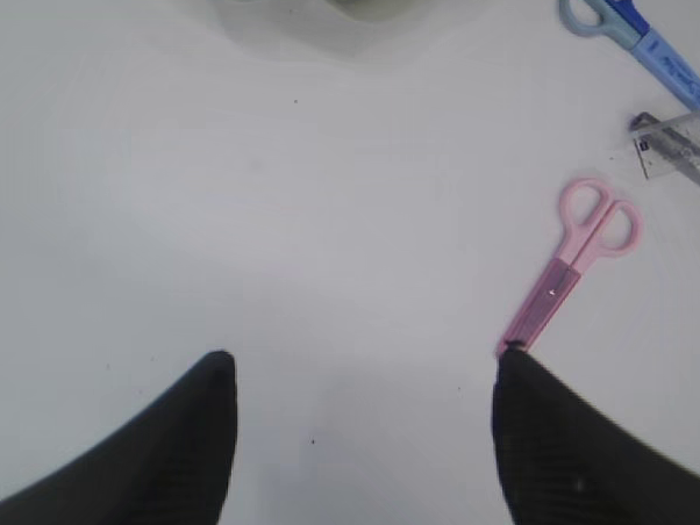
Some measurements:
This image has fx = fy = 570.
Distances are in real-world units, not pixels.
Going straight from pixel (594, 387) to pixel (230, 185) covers 9 inches.
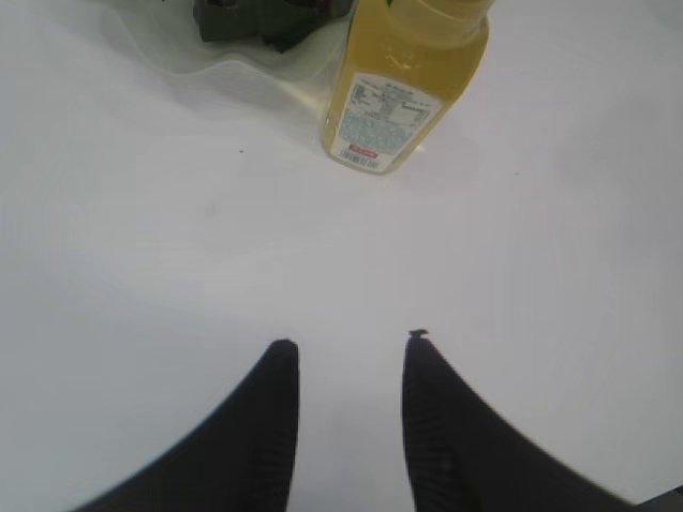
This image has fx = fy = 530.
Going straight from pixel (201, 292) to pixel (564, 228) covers 10 inches.
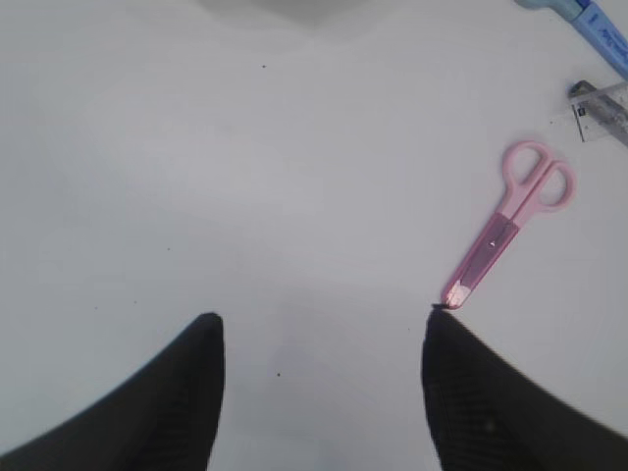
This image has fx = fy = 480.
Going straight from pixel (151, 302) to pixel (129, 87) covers 5 inches.
